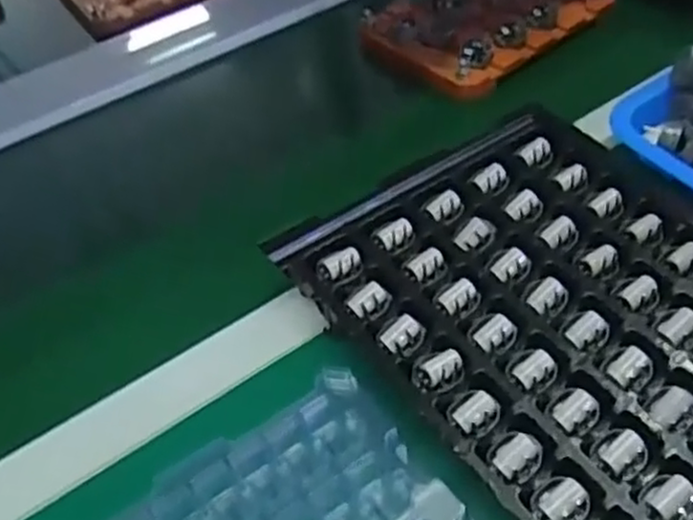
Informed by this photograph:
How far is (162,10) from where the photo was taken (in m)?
0.762

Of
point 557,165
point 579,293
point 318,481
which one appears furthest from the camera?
point 557,165

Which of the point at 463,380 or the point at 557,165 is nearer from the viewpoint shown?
the point at 463,380

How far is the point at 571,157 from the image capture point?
472 millimetres

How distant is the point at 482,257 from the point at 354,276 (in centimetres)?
7.7

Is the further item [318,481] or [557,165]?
[557,165]

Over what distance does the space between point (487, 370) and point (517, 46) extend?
0.347 metres

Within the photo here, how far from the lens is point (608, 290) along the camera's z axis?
394 millimetres

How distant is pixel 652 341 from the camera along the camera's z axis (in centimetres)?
36.2

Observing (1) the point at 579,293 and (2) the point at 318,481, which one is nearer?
(2) the point at 318,481

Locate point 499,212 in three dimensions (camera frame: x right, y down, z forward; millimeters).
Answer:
(98, -29, 449)

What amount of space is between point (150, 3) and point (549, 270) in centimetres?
52.8

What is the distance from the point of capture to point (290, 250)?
445 millimetres

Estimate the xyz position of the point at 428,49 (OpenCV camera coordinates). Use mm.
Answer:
(74, -177, 626)

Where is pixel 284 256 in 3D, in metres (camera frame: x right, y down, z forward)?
(-0.033, -0.001, 0.443)

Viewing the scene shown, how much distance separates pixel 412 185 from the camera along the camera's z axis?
1.541 feet

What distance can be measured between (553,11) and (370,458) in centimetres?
45.3

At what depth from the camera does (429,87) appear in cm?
61.6

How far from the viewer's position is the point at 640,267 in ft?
1.294

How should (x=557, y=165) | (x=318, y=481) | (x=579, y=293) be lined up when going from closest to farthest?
(x=318, y=481) → (x=579, y=293) → (x=557, y=165)

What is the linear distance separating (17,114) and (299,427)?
20.13 inches

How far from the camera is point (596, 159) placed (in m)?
0.465

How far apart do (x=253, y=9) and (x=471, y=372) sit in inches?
21.18
